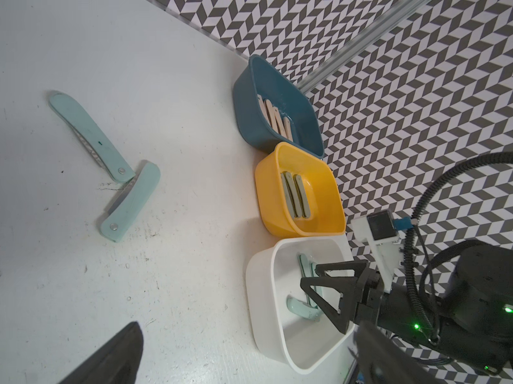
Question: Quick one: fingertip distance to the white storage box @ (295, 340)?
Answer: 33.1 centimeters.

